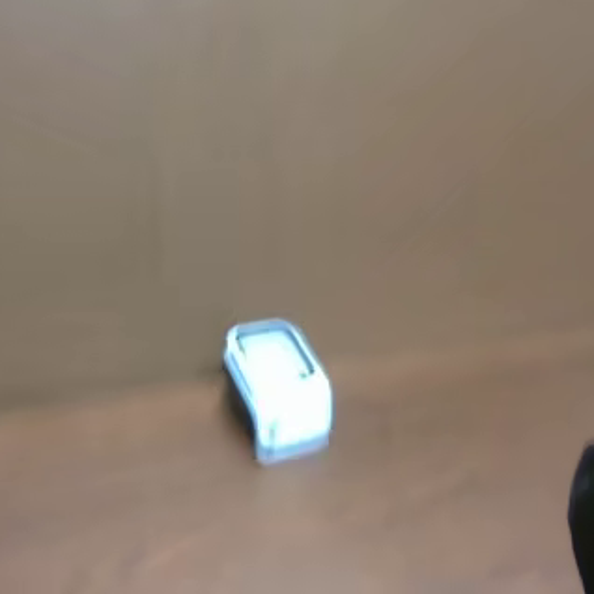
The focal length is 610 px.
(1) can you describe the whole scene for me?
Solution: a small, shiny white object with rounded edges and a recessed top sits on a brownish surface, close to a plain tan backdrop. a dark curved shape, probably part of the gripper, pokes in at the right edge. the picture is fairly blurry and there's not much else around.
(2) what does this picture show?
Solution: a blurry close view of a small bright white object with a recessed top, resting on a brown surface in front of a plain tan background.
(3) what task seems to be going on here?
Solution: maybe reaching for the small white object
(4) Can you estimate how wide the object @ (279, 391) actually is? I need it in cm. No need to be exact. Reply in plain English.
Solution: The breadth of the object @ (279, 391) is about 10 centimetres.
(5) What is the true length of the object @ (279, 391), not its size in pixels? I need it in cm. No need to be exact. Reply in plain English.
Solution: From one end to the other, the object @ (279, 391) is roughly 16 centimetres.
